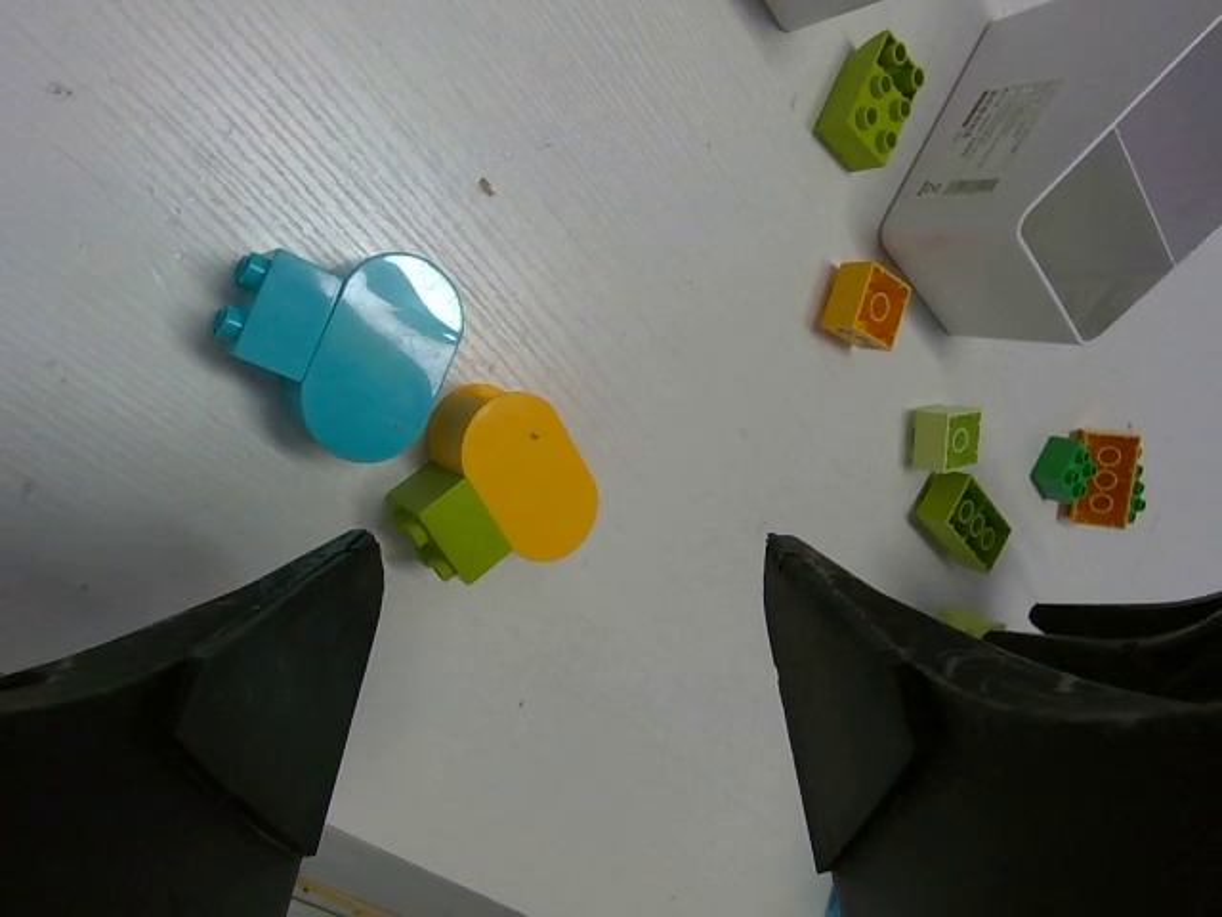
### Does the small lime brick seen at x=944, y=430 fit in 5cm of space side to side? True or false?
true

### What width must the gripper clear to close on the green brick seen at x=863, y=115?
To fit around the green brick seen at x=863, y=115, the fingers should spread 3.5cm.

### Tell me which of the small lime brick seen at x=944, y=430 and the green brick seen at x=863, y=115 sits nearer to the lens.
Between the small lime brick seen at x=944, y=430 and the green brick seen at x=863, y=115, the one more in the foreground is the green brick.

